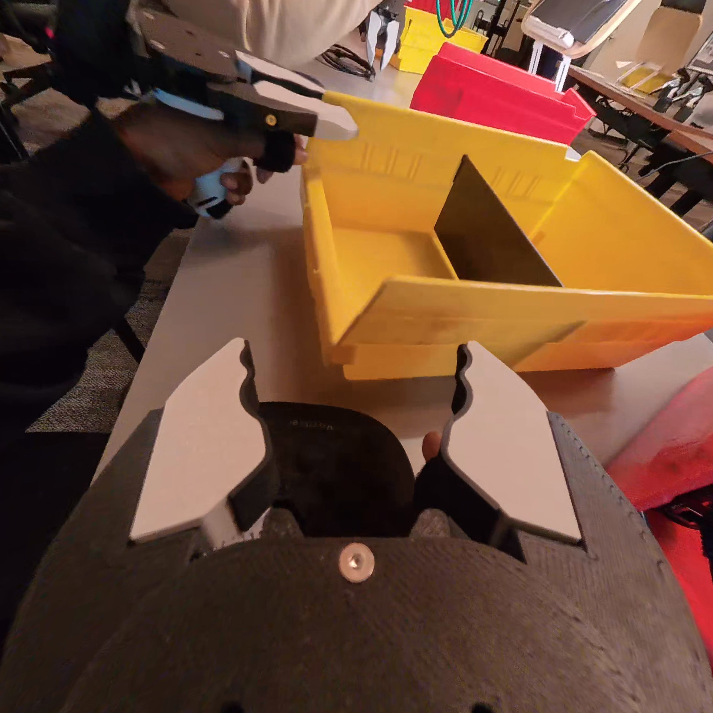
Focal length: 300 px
1. Report the depth value at point 555,367. Give it in cm.
23.6 cm
2. I need to know: is point 7,512 over 40 cm from the camera?
No
3. Looking at this photo, is point 278,244 or point 298,501 farther from where the picture was taken?
Point 278,244
4. Measured from the camera, is point 517,389 farther than point 609,381?
No
5. If I'm looking through this camera, how far away is point 10,674? Give it in cm.
4.1 cm
